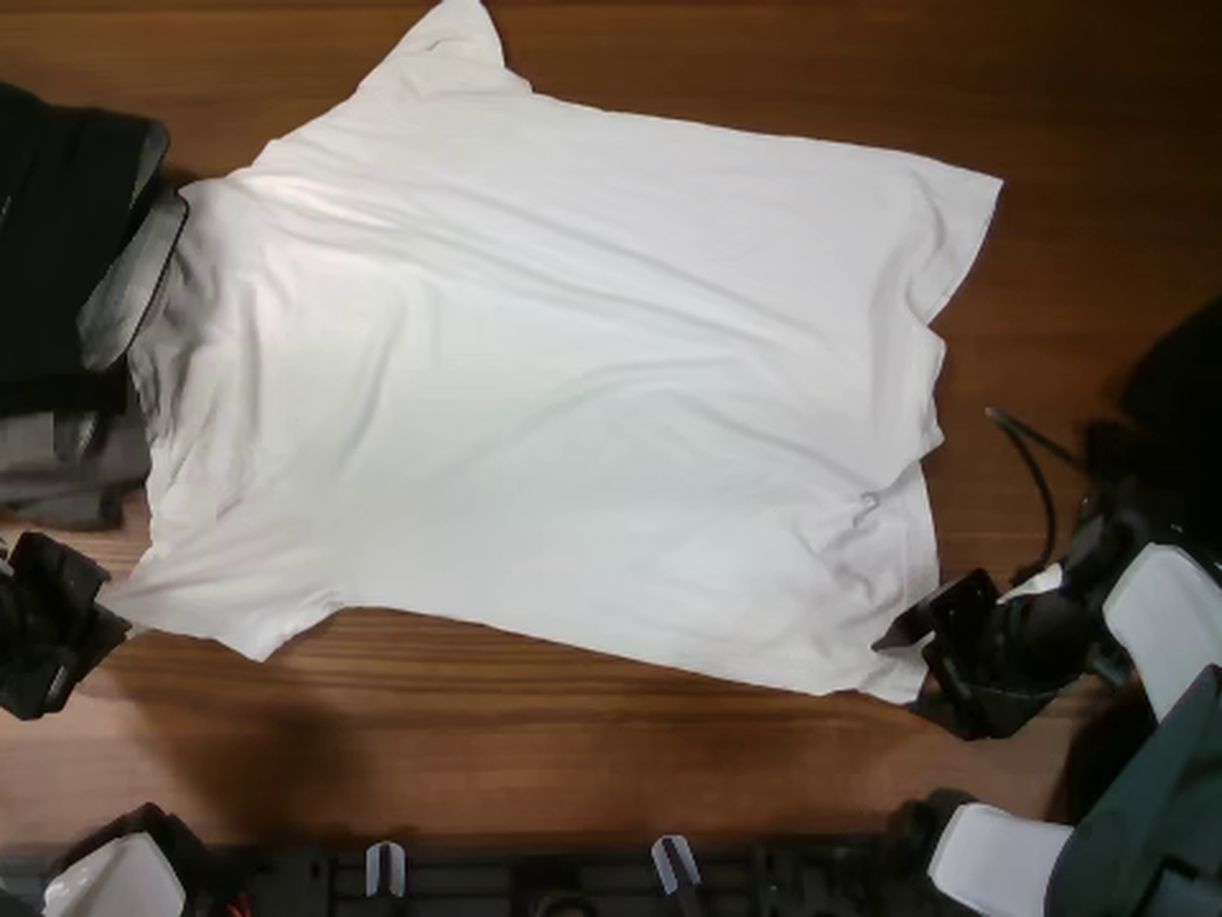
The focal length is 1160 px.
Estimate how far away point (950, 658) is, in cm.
78.3
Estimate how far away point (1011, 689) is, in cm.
76.7
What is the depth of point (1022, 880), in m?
0.57
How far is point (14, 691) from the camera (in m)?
0.71
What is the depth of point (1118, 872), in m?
0.44
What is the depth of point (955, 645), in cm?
78.1
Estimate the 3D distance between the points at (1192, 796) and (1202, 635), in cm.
12.1
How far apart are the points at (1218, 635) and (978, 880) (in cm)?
18.8
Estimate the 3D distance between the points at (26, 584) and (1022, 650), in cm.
62.1
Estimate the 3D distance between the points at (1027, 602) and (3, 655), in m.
0.63
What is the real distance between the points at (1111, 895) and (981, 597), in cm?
38.4
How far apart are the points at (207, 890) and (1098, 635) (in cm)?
57.0
